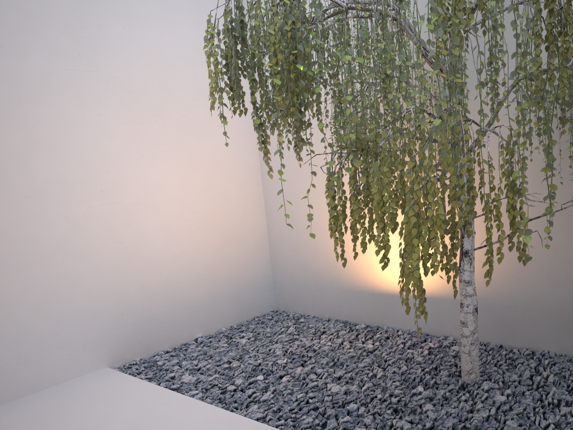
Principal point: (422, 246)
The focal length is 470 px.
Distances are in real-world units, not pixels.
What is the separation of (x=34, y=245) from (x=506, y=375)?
3.01m

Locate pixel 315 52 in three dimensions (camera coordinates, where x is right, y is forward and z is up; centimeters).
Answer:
(-43, 190, 79)

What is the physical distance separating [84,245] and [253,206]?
1367 mm

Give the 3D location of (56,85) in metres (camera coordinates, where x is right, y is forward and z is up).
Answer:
(-2.31, 2.97, 1.02)

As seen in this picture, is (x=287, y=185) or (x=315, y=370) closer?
(x=315, y=370)

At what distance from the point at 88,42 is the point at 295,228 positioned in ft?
6.36

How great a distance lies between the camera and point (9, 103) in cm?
279

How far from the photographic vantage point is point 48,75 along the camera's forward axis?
2.94 metres

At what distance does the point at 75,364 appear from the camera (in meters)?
3.13

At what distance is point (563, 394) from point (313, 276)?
7.97 ft

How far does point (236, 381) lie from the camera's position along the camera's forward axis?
2.94 meters

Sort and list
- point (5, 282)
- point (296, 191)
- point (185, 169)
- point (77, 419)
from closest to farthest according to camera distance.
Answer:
point (77, 419) → point (5, 282) → point (185, 169) → point (296, 191)

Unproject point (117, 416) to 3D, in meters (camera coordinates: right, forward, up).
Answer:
(-1.62, 2.57, -0.92)

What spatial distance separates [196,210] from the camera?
379 centimetres

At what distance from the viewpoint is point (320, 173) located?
12.8ft

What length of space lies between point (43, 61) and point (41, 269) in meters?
1.29

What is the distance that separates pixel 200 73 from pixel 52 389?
97.5 inches

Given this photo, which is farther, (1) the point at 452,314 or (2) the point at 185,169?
(2) the point at 185,169

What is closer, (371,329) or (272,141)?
(371,329)

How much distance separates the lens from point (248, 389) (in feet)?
9.22

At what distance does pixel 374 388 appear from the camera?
8.90 ft

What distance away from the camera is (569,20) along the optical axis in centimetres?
161

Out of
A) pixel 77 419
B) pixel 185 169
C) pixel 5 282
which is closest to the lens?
pixel 77 419
